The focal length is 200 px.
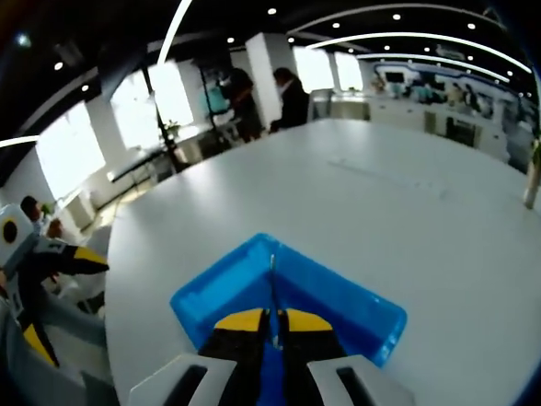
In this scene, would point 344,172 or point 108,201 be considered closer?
point 344,172

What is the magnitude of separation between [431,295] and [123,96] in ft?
15.43

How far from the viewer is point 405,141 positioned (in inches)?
22.23

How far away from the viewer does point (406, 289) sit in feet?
0.54

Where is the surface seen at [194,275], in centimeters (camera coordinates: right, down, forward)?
(-10.8, 10.1, 24.8)

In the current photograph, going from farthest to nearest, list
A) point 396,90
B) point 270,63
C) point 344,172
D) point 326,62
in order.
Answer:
point 326,62 > point 396,90 > point 270,63 > point 344,172

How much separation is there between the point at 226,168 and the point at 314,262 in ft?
1.68

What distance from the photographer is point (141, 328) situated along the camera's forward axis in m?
0.17

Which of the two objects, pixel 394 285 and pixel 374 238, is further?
pixel 374 238

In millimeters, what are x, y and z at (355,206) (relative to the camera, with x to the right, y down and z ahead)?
(144, 5, 310)

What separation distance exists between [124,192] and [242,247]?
4554mm

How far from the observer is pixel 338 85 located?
4648 mm

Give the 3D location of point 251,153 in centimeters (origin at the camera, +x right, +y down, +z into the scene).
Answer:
(-6.8, -18.0, 69.1)

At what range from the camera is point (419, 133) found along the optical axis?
650mm

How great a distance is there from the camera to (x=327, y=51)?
160.26 inches

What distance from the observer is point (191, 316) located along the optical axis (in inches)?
6.01

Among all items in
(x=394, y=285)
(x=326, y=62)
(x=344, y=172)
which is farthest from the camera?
(x=326, y=62)

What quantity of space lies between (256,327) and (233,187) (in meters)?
0.41

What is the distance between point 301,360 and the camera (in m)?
0.05

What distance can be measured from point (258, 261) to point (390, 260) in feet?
0.54

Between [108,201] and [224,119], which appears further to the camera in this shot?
[108,201]

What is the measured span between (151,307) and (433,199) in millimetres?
504

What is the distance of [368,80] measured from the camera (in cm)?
459.2
